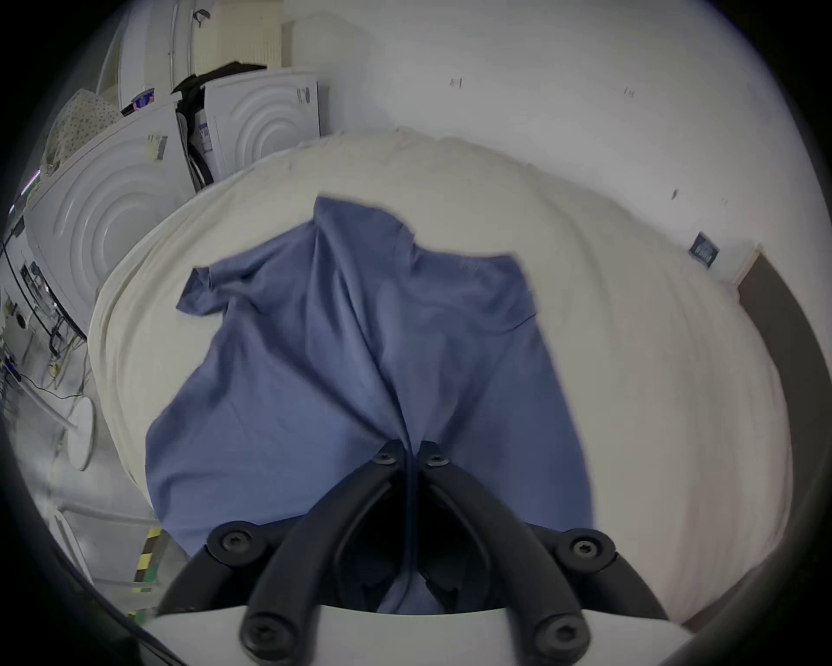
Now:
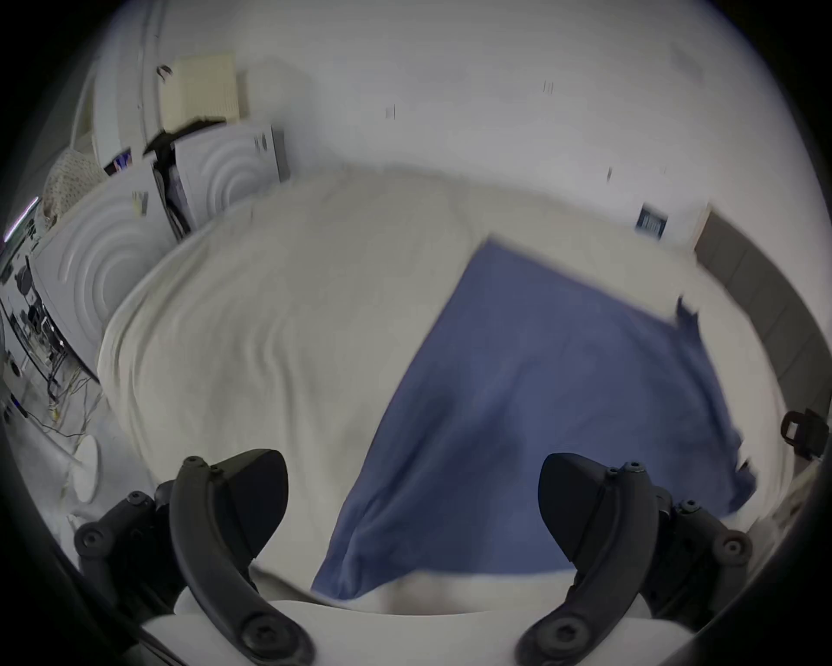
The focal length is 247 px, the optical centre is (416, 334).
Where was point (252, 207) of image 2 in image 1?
[290, 159]
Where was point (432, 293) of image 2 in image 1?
[557, 311]
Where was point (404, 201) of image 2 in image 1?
[483, 179]
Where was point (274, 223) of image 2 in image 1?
[320, 179]
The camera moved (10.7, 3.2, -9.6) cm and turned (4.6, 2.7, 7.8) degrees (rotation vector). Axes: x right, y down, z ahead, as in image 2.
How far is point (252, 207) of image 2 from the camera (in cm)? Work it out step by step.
Match in image 1: (290, 159)
Lens distortion: too large to triangulate
Estimated depth ~ 62.3 cm
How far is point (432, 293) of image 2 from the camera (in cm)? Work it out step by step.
Match in image 1: (557, 311)
Lens distortion: too large to triangulate
Estimated depth ~ 32.9 cm
